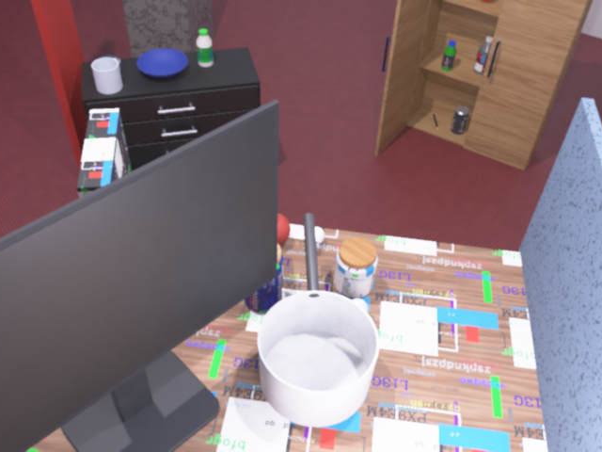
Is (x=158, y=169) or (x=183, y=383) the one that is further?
(x=183, y=383)

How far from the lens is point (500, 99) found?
2.675 m

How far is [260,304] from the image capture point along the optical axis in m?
1.203

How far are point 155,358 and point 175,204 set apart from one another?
0.293 meters

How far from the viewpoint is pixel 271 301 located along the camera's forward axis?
1203 millimetres

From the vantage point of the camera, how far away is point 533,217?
4.239 feet

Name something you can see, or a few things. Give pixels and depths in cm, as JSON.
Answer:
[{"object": "jar", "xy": [356, 267], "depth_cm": 119.6}, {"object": "pot", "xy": [316, 350], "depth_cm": 116.9}, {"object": "monitor", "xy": [99, 305], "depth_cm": 83.2}]

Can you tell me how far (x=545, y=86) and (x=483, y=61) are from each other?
0.990 ft

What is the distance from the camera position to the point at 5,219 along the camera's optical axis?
251.1 cm

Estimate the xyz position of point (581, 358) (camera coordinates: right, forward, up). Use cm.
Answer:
(42.1, 95.5, -19.8)

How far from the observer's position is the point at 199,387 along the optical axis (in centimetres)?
110.3

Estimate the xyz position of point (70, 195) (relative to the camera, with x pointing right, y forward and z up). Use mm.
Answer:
(-940, 2620, 124)

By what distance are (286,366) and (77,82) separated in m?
1.716

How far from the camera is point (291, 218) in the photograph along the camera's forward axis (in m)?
2.569

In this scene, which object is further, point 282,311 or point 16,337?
point 282,311

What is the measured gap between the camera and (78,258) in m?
0.760

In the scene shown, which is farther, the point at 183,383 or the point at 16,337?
the point at 183,383

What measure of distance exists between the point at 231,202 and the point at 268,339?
0.324 m
